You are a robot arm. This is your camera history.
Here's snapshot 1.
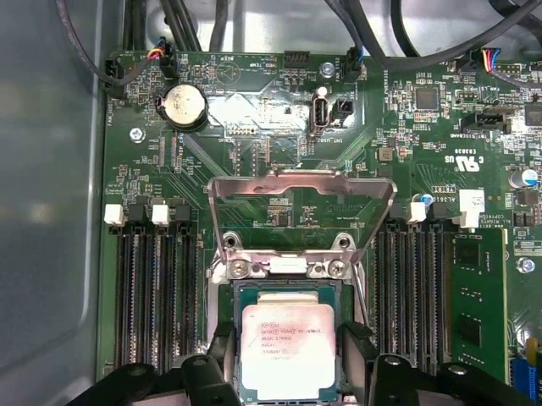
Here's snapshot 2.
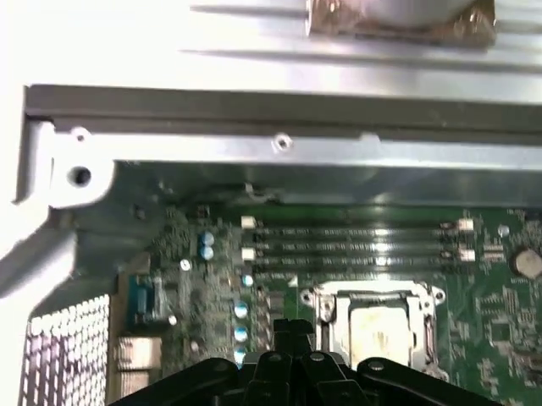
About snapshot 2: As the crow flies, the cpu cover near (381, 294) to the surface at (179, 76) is 22.4cm.
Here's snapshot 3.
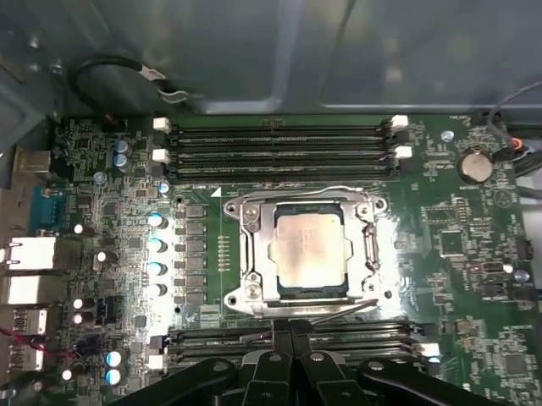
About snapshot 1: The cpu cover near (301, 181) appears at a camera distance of 16.5cm.
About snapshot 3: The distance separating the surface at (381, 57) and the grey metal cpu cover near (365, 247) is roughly 10.6cm.
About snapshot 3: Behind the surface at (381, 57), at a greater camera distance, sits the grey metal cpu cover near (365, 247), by 3.3cm.
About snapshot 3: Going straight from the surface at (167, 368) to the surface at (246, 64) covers 16.7cm.
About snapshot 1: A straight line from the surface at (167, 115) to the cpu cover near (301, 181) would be 7.2cm long.
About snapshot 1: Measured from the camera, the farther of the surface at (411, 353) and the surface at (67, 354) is the surface at (411, 353).
